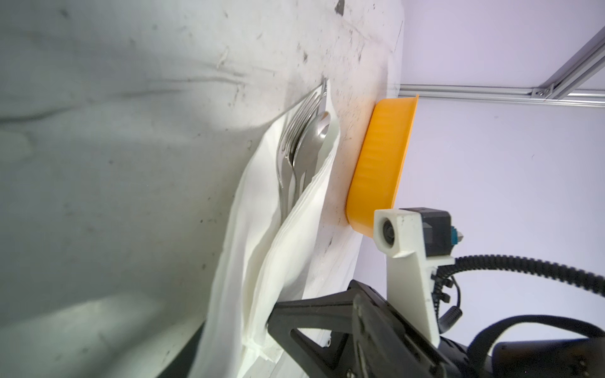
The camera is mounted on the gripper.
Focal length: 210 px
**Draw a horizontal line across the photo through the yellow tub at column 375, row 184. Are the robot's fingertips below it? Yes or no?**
yes

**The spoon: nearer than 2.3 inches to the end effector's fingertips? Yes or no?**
no

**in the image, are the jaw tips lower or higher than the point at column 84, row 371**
higher

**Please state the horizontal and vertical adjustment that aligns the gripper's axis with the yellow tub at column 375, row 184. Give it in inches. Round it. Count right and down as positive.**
(5, 2)

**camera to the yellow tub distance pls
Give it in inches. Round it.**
12

